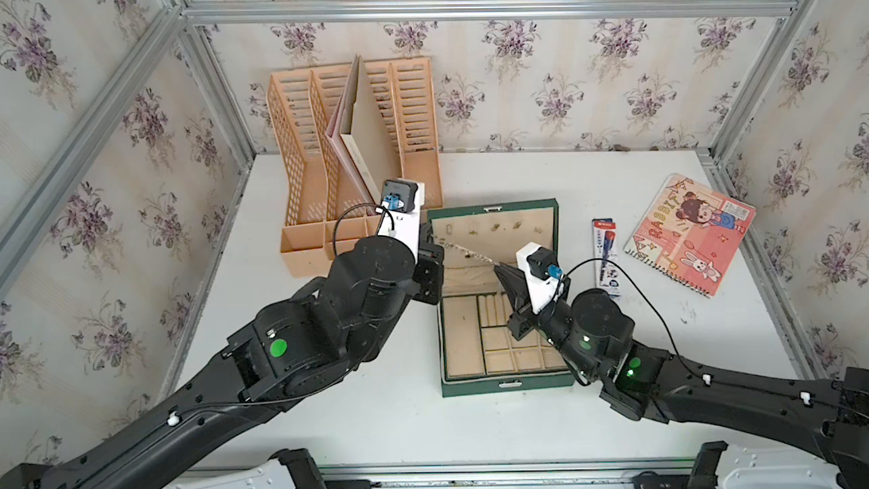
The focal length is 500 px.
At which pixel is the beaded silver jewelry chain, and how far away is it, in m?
(472, 237), 0.885 m
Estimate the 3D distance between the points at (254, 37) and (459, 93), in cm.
45.5
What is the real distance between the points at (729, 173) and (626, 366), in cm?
82.8
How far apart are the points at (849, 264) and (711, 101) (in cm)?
46.2
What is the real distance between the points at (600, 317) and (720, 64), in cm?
78.8
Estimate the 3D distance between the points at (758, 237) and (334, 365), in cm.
105.6
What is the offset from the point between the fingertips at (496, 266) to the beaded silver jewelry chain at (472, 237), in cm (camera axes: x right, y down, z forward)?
-3.6, -3.4, 13.2
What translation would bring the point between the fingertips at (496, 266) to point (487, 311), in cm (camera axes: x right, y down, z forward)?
-0.9, 10.2, 14.8
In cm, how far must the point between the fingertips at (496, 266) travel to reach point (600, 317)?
20.8
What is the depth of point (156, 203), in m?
0.93
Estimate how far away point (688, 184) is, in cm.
116.3
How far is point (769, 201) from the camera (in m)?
1.10
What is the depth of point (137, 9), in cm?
86.0
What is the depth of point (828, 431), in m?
0.44
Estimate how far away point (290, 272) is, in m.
0.99
